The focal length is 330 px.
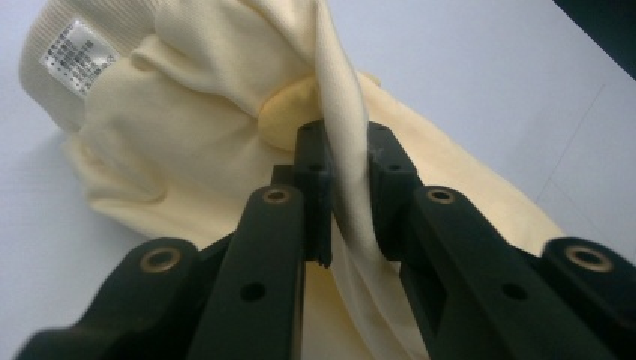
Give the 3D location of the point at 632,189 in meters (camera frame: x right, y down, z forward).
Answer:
(0.290, 0.009, 0.299)

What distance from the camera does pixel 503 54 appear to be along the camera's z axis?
1.016 ft

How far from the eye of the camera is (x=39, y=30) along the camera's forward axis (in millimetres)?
111

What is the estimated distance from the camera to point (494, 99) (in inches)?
11.02

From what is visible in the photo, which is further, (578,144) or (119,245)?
(578,144)

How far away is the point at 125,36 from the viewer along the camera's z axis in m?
0.120

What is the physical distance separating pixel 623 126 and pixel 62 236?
18.83 inches

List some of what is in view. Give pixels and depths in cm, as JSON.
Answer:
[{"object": "cream garment", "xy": [186, 113], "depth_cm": 12.2}, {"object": "white care label", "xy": [77, 56], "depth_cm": 11.5}]

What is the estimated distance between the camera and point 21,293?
0.129m

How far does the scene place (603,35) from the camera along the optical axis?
1.318 feet

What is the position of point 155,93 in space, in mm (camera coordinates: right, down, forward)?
(-59, -31, 117)

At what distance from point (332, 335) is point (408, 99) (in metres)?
0.171

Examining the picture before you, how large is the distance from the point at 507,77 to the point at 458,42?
5.7 cm

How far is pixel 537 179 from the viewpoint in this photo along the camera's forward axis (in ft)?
0.852

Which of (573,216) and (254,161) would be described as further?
(573,216)

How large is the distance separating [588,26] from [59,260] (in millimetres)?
562

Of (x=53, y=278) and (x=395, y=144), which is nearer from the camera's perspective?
(x=395, y=144)

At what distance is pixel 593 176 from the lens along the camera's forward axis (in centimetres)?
28.7
